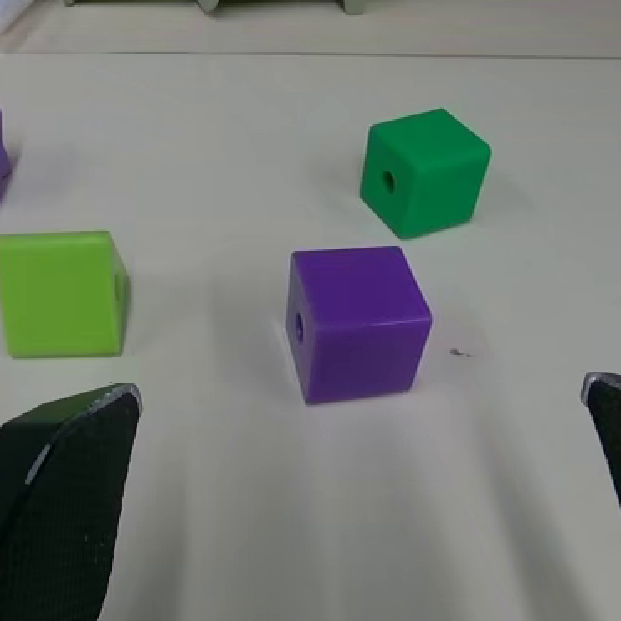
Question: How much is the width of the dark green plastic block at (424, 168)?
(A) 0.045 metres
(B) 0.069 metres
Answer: (A)

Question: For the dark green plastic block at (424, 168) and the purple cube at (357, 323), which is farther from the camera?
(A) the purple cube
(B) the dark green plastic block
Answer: (B)

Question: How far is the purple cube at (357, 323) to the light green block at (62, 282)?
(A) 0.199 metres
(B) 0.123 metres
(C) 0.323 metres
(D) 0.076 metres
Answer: (D)

